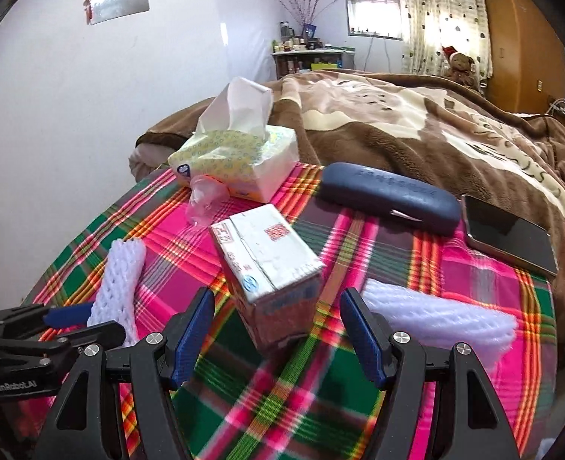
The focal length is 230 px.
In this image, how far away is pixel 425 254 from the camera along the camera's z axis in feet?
0.544

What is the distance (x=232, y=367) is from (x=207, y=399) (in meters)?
0.027

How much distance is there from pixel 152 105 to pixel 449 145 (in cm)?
138.2

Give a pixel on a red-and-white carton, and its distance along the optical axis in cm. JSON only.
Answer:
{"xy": [273, 259], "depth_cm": 9.3}

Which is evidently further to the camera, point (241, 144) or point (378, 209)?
point (241, 144)

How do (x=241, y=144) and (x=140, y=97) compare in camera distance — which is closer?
(x=241, y=144)

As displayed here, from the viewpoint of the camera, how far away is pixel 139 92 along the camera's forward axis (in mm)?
928

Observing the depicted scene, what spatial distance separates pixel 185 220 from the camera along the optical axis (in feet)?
0.759

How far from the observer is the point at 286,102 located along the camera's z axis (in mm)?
490

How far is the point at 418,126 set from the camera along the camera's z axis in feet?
1.612

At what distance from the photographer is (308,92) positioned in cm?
71.2

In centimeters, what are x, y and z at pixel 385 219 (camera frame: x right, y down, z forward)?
(9.5, -1.0, 20.0)

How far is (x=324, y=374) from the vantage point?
0.115 meters

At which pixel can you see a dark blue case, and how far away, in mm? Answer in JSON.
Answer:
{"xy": [389, 195], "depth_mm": 191}

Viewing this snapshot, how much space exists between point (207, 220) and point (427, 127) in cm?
61.1

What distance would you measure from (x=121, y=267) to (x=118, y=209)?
16.1 centimetres

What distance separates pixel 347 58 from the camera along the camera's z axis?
1674mm

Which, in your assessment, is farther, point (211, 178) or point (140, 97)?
point (140, 97)

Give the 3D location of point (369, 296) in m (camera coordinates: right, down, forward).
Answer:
(0.049, 0.037, 0.121)
